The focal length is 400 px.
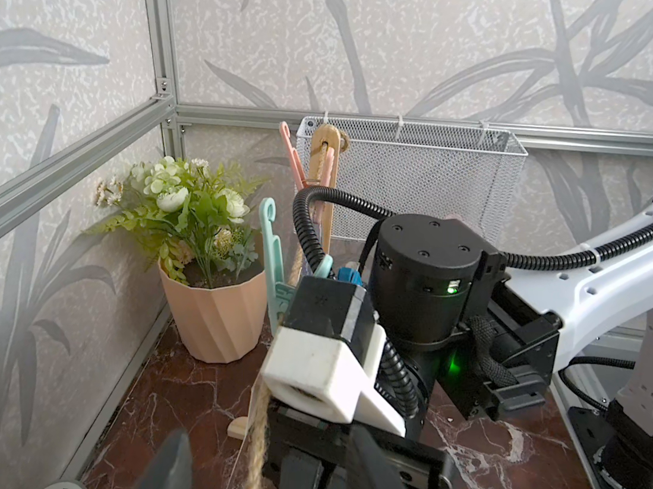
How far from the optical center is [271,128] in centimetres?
75.0

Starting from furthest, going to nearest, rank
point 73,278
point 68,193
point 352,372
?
point 73,278, point 68,193, point 352,372

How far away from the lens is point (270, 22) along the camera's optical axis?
660 millimetres

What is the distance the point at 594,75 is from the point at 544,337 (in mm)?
562

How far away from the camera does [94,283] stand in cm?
58.5

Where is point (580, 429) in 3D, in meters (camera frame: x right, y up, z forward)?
(0.383, -0.265, 0.697)

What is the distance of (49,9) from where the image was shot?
423 mm

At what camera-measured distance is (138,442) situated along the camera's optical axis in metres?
0.59

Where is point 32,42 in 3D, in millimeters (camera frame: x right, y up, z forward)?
(-340, 219, 405)

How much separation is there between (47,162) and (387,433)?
47.4cm

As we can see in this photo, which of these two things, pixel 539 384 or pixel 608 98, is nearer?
pixel 539 384

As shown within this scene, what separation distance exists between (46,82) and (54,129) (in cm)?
5.4

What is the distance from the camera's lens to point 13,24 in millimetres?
377

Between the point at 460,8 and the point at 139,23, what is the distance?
51.9cm

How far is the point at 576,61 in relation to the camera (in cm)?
67.0

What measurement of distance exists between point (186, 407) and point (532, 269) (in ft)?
1.79

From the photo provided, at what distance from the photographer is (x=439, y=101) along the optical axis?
71.4 cm

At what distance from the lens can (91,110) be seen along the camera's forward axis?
0.52 m

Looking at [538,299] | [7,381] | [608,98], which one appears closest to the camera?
[538,299]

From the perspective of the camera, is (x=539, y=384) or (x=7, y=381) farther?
(x=7, y=381)

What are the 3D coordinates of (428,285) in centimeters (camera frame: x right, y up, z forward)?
(5.4, -2.0, 23.5)

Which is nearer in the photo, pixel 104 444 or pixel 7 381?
pixel 7 381

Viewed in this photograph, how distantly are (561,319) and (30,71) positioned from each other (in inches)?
22.27
